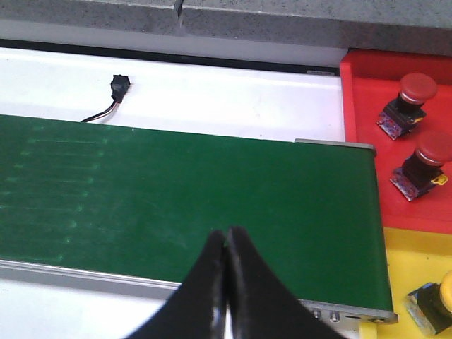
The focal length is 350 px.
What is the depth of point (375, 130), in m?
0.432
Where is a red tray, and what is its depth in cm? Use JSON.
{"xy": [371, 73], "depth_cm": 46.9}
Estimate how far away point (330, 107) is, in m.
0.456
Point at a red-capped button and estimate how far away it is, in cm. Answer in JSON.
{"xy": [418, 86], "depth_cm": 36.6}
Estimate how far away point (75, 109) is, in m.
0.467
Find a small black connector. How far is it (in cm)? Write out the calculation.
Position in the image: (120, 84)
Edge pixels: (113, 100), (123, 76)
Size in pixels = √((123 - 113)² + (100 - 76)²) = 26 px
Actual size ≈ 3.7 cm
Distance = focal length · actual size / size in pixels = 350 · 3.7 / 26 = 49.8 cm
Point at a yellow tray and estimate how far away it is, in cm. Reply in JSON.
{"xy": [419, 256], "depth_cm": 34.5}
